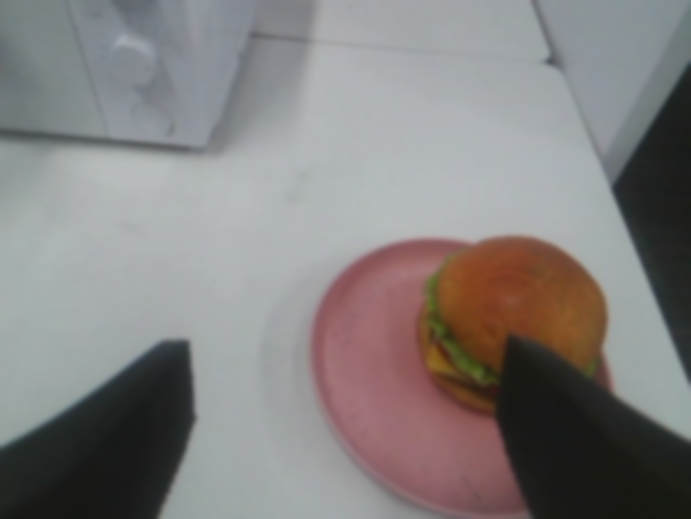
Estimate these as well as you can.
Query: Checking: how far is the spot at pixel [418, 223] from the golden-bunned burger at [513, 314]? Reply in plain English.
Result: The spot at pixel [418, 223] and the golden-bunned burger at [513, 314] are 0.162 metres apart.
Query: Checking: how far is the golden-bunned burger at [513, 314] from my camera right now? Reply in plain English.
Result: From the look of it, the golden-bunned burger at [513, 314] is 0.289 metres from the camera.
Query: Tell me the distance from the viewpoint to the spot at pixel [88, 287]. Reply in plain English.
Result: Relative to the camera, the spot at pixel [88, 287] sits at a depth of 0.383 metres.
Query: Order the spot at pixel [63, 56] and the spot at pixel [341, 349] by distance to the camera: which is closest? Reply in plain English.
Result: Between the spot at pixel [341, 349] and the spot at pixel [63, 56], the nearer to the camera turns out to be the spot at pixel [341, 349].
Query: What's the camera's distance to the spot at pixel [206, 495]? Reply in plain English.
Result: From the viewpoint of this photo, the spot at pixel [206, 495] is 0.308 metres away.
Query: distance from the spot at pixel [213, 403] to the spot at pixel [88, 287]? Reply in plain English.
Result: Taking depth into account, the spot at pixel [213, 403] and the spot at pixel [88, 287] are 0.109 metres apart.
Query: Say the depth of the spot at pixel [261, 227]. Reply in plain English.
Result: From where the picture was taken, the spot at pixel [261, 227] is about 0.425 metres away.
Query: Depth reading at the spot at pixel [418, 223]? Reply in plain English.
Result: In this image, the depth of the spot at pixel [418, 223] is roughly 0.442 metres.
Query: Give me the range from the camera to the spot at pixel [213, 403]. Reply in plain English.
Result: From the viewpoint of this photo, the spot at pixel [213, 403] is 0.338 metres away.
